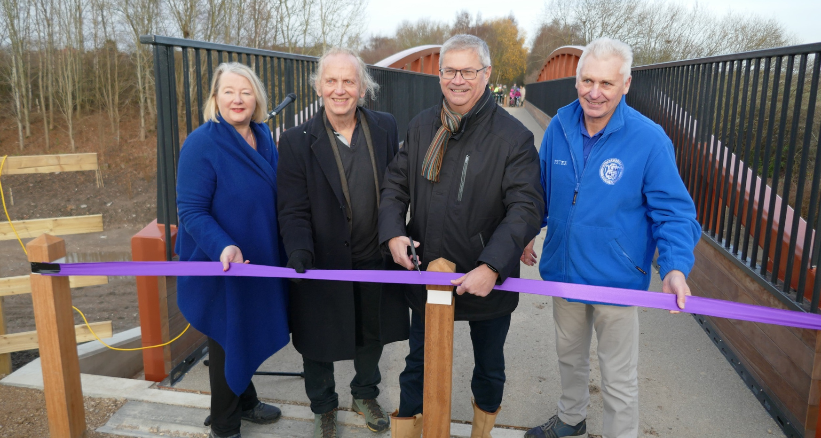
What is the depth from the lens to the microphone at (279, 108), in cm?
309.0
